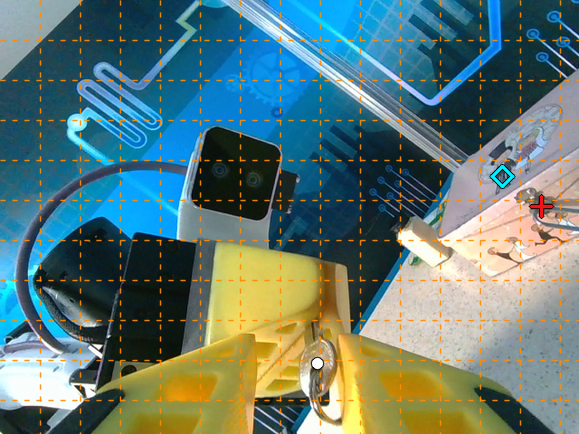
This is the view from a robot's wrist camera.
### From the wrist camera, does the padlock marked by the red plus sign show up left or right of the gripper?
right

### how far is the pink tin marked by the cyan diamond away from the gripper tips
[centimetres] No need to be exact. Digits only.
42

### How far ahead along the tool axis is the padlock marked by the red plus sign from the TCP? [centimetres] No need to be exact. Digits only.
27

